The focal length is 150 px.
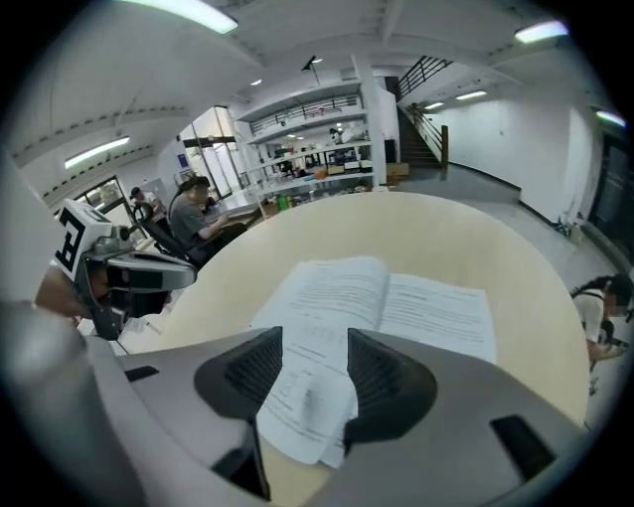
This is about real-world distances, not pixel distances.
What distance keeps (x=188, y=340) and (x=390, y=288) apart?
1.238 feet

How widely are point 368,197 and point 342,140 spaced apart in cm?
178.9

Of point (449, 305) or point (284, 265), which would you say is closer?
point (449, 305)

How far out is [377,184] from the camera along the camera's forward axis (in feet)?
6.688

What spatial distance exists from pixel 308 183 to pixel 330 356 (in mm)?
2364

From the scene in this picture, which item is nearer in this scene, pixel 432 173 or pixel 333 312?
pixel 333 312

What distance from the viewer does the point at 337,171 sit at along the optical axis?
80.87 inches

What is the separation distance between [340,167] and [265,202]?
1.436m

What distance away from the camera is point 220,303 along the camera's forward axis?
0.272 m

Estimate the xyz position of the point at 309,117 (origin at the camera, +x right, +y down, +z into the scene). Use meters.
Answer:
(-0.095, -1.956, 1.741)

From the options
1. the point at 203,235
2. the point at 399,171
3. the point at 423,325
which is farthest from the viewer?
the point at 399,171

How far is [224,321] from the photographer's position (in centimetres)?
23.3

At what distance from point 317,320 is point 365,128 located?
8.358 ft

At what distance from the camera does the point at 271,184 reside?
8.582 feet

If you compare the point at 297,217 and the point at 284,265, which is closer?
the point at 284,265

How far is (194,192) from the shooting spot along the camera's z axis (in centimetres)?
98.1

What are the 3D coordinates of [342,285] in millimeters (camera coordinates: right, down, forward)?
(44, 56, 253)

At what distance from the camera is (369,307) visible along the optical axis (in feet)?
0.681

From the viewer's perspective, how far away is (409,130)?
4086 mm

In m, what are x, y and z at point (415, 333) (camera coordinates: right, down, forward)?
(0.127, 0.101, 0.158)

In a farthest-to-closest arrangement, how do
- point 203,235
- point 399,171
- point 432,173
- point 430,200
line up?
point 432,173
point 399,171
point 203,235
point 430,200

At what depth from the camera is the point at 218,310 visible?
0.843 ft

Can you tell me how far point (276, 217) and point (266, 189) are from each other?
2144 mm
